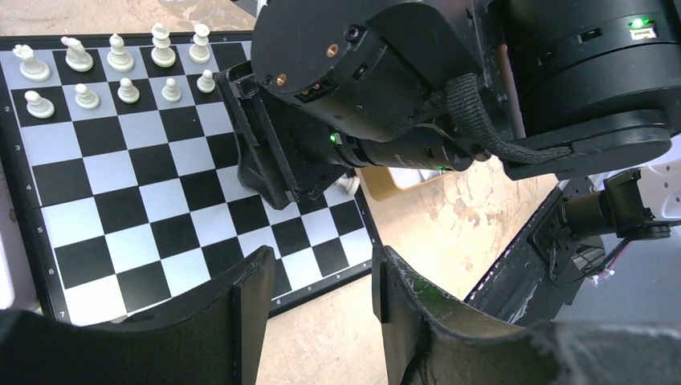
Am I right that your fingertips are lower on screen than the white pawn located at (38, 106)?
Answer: yes
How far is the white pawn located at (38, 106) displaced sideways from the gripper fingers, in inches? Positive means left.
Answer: +8.8
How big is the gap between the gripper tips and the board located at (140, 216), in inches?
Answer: 8.0
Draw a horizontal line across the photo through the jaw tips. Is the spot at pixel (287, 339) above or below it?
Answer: below
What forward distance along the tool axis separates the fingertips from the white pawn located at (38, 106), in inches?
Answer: 5.6
